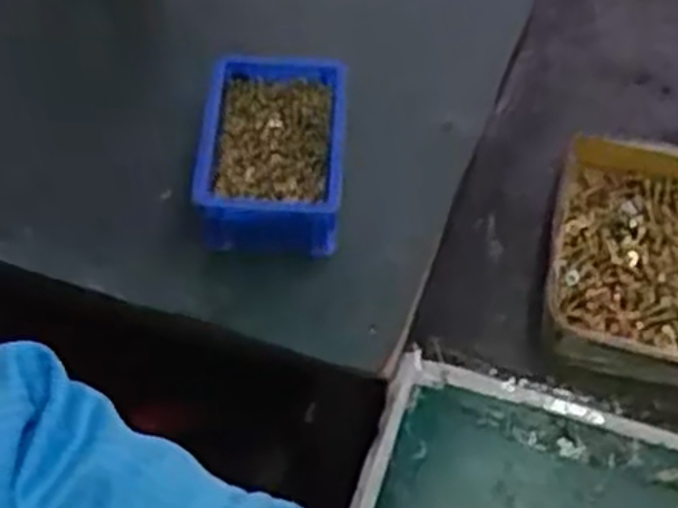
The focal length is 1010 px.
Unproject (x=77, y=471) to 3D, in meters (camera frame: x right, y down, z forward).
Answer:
(-0.084, 0.071, 0.329)

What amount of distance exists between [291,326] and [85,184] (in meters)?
0.285

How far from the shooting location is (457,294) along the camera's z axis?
70.3 cm

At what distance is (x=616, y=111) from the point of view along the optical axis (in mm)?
821

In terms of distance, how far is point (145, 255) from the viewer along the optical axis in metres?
0.758

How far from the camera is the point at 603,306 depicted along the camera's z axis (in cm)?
67.4

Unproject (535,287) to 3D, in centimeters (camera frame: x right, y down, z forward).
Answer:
(13.5, 2.4, 68.7)

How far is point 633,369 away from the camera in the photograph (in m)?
0.646

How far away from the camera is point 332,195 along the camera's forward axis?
27.08 inches

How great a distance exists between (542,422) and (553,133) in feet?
0.893

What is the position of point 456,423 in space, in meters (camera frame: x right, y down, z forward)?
(0.076, 0.110, 0.639)

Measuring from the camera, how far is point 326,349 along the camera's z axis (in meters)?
0.671

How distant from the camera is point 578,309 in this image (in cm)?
67.1

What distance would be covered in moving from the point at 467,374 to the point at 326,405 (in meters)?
0.149

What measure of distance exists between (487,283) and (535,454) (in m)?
0.136

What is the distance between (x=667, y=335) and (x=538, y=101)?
261 millimetres

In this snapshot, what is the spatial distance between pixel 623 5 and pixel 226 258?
44.1 centimetres

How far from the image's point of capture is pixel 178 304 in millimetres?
684
